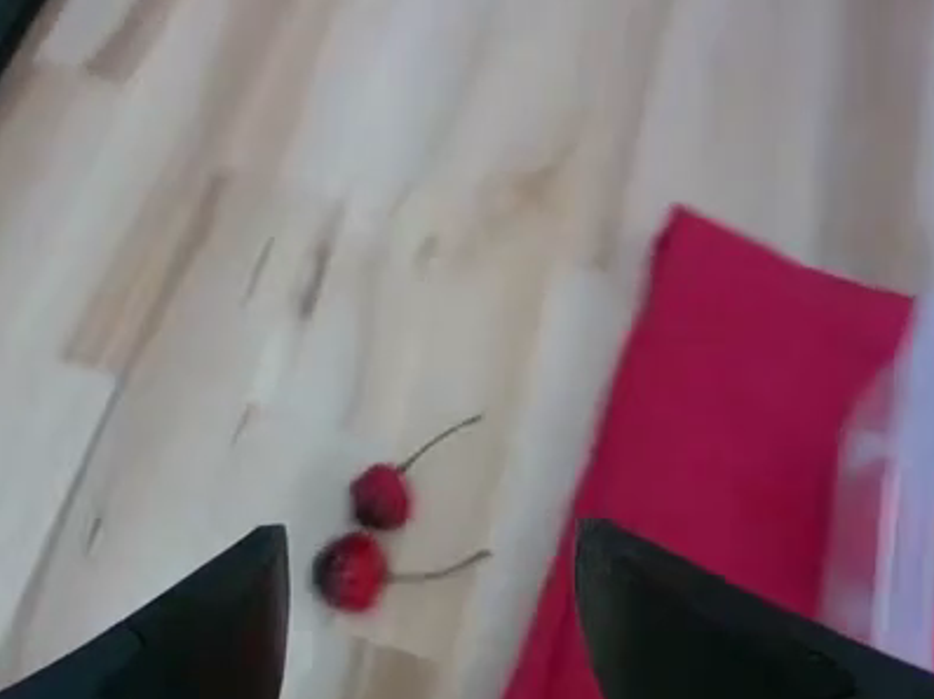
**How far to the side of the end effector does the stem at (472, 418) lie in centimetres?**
2.8 centimeters right

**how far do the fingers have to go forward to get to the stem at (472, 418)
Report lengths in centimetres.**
14.6 centimeters

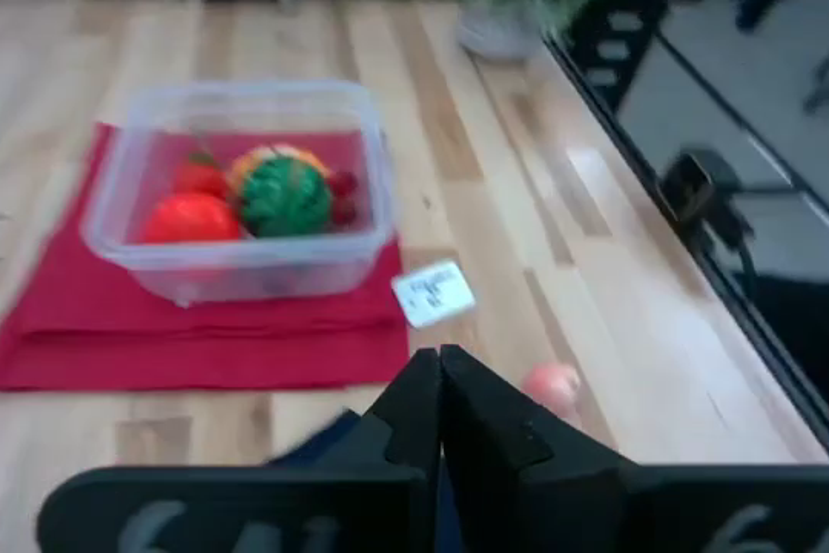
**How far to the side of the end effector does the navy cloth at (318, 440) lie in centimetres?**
5.0 centimeters left

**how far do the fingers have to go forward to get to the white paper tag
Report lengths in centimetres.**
22.2 centimeters

